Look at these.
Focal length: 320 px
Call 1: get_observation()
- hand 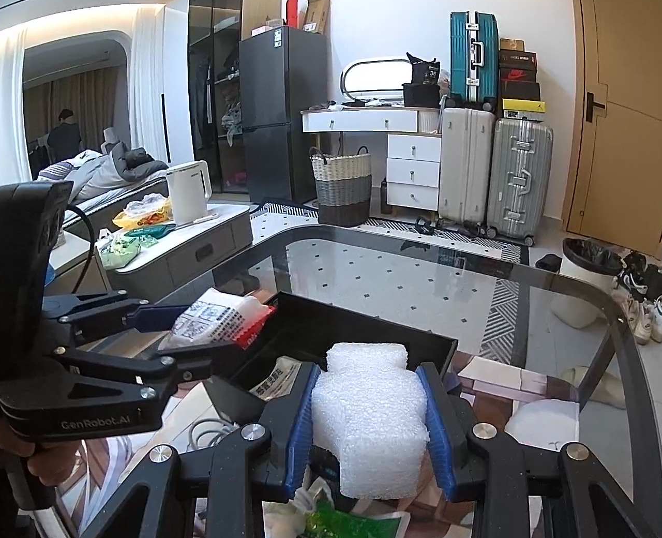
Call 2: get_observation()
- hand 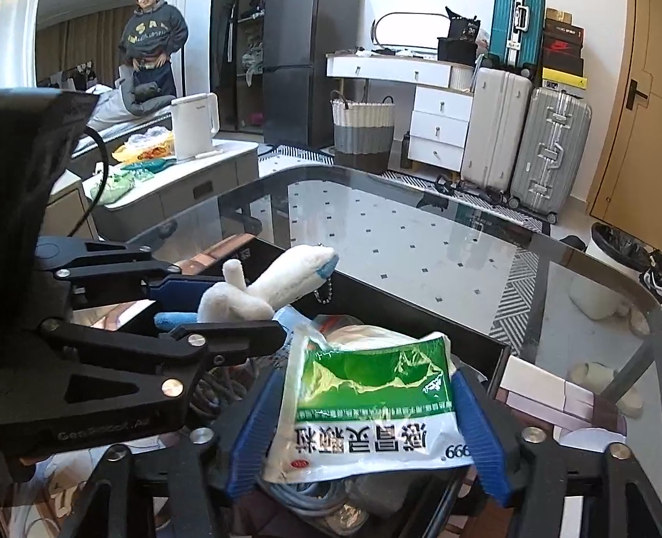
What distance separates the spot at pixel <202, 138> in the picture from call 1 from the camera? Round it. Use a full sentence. The spot at pixel <202, 138> in the picture from call 1 is at a depth of 2.8 meters.
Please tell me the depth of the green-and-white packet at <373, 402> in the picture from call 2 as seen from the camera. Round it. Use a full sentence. The estimated depth of the green-and-white packet at <373, 402> in the picture from call 2 from the camera is 0.1 meters.
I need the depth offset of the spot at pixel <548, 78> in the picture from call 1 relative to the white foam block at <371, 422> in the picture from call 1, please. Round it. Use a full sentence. The distance from the camera to the spot at pixel <548, 78> in the picture from call 1 exceeds that to the white foam block at <371, 422> in the picture from call 1 by 1.4 meters.
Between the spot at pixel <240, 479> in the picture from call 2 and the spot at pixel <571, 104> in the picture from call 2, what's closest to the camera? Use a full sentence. Of the spot at pixel <240, 479> in the picture from call 2 and the spot at pixel <571, 104> in the picture from call 2, nearest the camera position is the spot at pixel <240, 479> in the picture from call 2.
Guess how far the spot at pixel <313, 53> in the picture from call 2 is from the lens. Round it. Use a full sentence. Along the camera's viewing axis, the spot at pixel <313, 53> in the picture from call 2 is 1.8 meters out.
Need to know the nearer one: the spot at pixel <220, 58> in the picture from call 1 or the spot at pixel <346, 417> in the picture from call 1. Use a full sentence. In the depth comparison of the spot at pixel <220, 58> in the picture from call 1 and the spot at pixel <346, 417> in the picture from call 1, the closer one is the spot at pixel <346, 417> in the picture from call 1.
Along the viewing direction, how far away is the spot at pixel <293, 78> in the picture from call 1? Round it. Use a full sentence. The camera sees the spot at pixel <293, 78> in the picture from call 1 at a depth of 2.0 meters.
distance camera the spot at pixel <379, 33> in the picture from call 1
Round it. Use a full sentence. The camera's distance to the spot at pixel <379, 33> in the picture from call 1 comes out to 1.9 meters.
